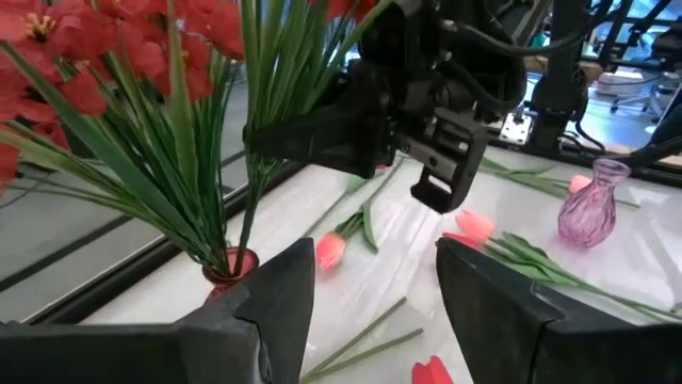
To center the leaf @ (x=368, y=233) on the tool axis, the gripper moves 18 millimetres right and 138 millimetres down.
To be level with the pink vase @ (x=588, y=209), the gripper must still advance 293 millimetres.
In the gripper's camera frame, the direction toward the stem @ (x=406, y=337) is down.
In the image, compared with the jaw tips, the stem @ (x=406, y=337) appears lower.
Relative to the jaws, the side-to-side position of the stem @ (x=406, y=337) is 46 millimetres right.
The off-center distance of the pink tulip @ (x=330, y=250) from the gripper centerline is 26 millimetres left.
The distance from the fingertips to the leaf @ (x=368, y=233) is 328 millimetres.
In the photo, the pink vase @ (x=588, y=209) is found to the right of the gripper.
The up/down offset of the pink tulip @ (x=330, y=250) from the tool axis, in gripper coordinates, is 129 millimetres down.
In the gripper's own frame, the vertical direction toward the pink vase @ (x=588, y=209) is down.
